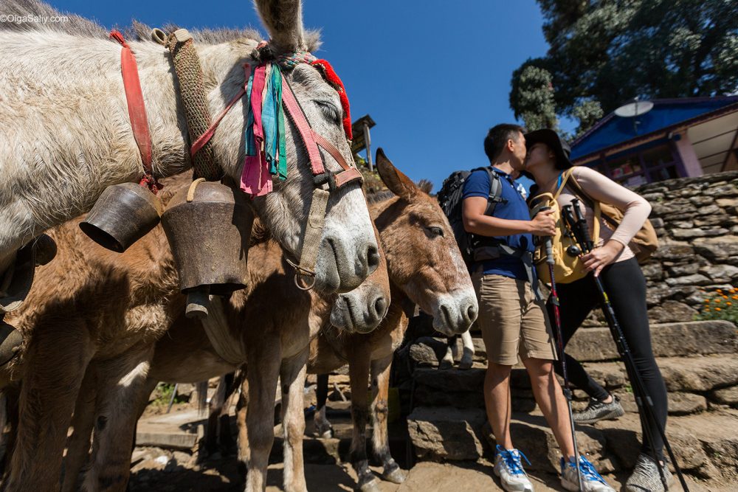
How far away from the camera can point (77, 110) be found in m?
1.17

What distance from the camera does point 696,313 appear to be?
5758 mm

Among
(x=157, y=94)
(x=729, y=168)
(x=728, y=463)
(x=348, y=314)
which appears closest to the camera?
(x=157, y=94)

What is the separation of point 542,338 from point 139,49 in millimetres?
2872

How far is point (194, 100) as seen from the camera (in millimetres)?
1300

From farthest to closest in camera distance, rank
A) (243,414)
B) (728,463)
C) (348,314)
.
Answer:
(243,414)
(728,463)
(348,314)

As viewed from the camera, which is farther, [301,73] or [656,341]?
[656,341]

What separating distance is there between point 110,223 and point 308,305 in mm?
1855

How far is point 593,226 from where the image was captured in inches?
110

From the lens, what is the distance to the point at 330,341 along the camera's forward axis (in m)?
4.00

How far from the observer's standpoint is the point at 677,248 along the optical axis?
22.9 ft

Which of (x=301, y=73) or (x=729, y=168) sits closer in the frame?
(x=301, y=73)

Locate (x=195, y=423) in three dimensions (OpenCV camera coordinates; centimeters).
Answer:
(-311, 320, 656)

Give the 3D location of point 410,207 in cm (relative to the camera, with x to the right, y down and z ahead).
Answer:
(42, -39, 369)

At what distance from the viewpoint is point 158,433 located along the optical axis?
17.8ft

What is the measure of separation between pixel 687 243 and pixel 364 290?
26.6 feet

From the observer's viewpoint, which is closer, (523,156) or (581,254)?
(581,254)

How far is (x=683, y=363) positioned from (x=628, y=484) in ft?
7.09

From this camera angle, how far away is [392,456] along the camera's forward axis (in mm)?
4258

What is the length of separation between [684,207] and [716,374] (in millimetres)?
5664

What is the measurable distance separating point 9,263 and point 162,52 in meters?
0.95

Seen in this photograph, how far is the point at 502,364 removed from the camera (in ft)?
8.71

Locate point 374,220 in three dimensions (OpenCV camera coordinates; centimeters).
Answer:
(6, -27, 389)
